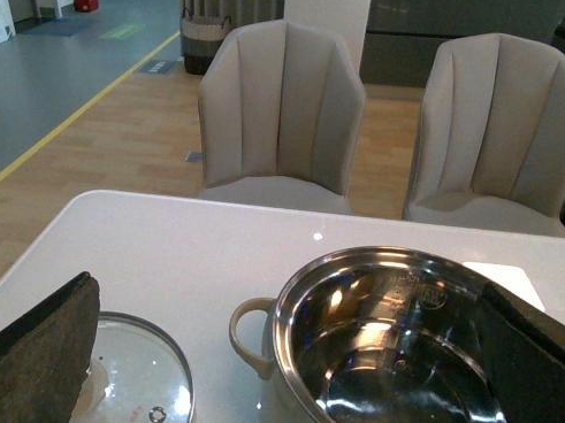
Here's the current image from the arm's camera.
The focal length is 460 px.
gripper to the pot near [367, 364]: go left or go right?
Right
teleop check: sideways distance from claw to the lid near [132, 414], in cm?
11.2 centimetres left
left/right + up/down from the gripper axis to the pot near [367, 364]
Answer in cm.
11.6 centimetres right, then 30.4 centimetres down
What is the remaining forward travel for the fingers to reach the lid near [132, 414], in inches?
Roughly 7.6 inches
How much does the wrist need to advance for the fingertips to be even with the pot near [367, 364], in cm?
Roughly 23.4 centimetres
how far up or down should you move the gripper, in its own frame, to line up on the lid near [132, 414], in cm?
32.3 centimetres down
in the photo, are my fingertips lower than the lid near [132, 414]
No
